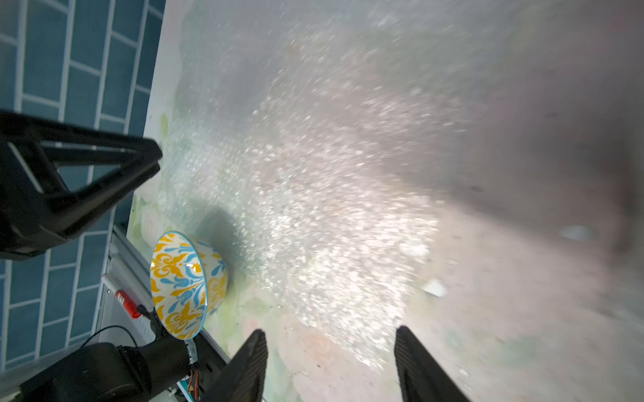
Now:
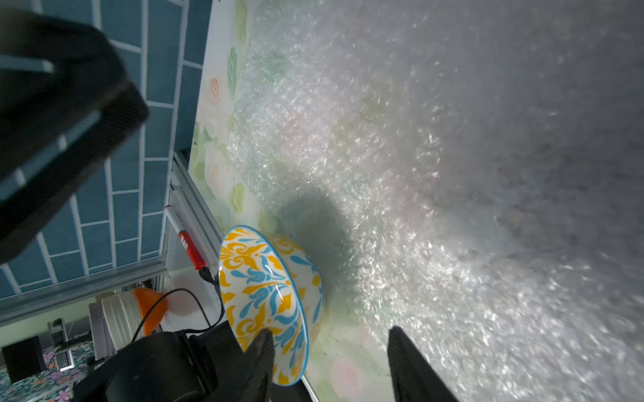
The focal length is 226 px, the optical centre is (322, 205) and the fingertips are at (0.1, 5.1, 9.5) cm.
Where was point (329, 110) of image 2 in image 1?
[215, 160]
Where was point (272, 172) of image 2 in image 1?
[188, 206]
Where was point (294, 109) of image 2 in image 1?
[197, 165]
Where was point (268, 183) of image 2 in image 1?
[187, 213]
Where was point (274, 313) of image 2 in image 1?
[197, 305]
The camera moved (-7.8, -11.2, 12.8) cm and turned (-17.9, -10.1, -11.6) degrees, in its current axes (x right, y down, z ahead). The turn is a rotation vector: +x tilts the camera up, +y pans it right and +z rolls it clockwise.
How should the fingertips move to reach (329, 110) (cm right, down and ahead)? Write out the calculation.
Same point in image 1: (215, 160)
Lens distortion: small
Without the rotation = (215, 160) rotated by (17.9, 10.1, 11.6) degrees = (269, 66)
Parallax in x = 269 − 329 = -60 px
Pixels from centre = 269 − 322 = -53 px
Depth = (focal length × move right − pixels from centre × move ahead) ÷ parallax = (226 × (-7.8) − (-53) × 12.8) ÷ (-60) = (-1762.8 − (-678.4)) ÷ (-60) = -1084.4 ÷ (-60) = 18.1 cm
Right of the camera ≈ 0.6 cm
Down from the camera ≈ -7.0 cm
Offset = (right, down, depth) − fingertips = (0.6, -7.0, 18.1) − (0.1, 5.1, 9.5) = (0.5, -12.1, 8.6) cm
Would closing now pinch that exact spot? no
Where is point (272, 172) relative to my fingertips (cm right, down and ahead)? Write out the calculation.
Same point in image 1: (188, 206)
Lens distortion: small
Without the rotation = (188, 206) rotated by (17.9, 10.1, 11.6) degrees = (240, 113)
Parallax in y = 113 − 172 = -59 px
Pixels from centre = 113 − 205 = -92 px
Depth = (focal length × move down − pixels from centre × move ahead) ÷ parallax = (226 × (-11.2) − (-92) × 12.8) ÷ (-59) = (-2531.2 − (-1177.6)) ÷ (-59) = -1353.6 ÷ (-59) = 22.9 cm
Right of the camera ≈ -5.0 cm
Down from the camera ≈ -3.1 cm
Offset = (right, down, depth) − fingertips = (-5.0, -3.1, 22.9) − (0.1, 5.1, 9.5) = (-5.1, -8.2, 13.4) cm
Would closing now pinch that exact spot? no
